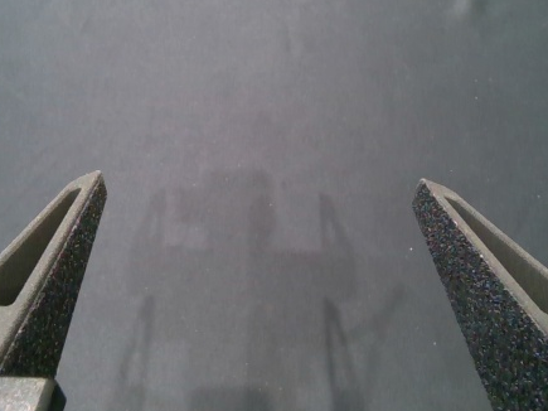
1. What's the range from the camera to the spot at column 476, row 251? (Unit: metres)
Somewhere near 0.099 m.
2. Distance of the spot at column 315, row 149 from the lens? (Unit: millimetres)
I'd estimate 276 mm.
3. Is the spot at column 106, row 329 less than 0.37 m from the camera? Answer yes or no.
Yes
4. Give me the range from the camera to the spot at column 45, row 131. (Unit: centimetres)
The depth is 26.1 cm.
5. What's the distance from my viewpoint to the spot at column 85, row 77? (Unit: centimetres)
Approximately 28.1 cm.
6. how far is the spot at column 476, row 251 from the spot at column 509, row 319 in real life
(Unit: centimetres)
Best guess: 1.7 cm.
